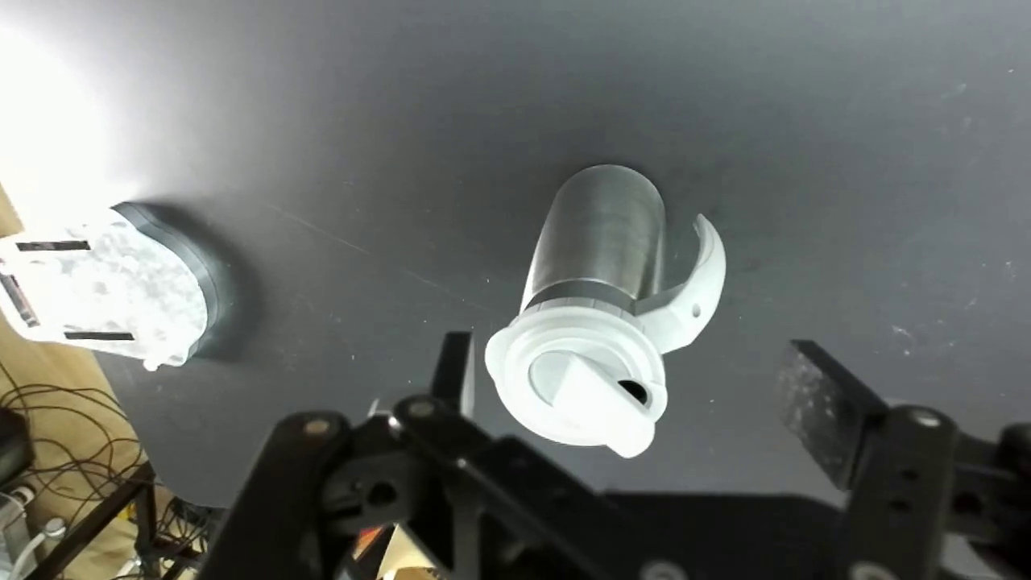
How much is the width of the white lid at column 574, row 347, in cm? Number only.

9.5

Tell me the distance from the camera to the white lid at column 574, row 347. (in cm) Number only.

28.6

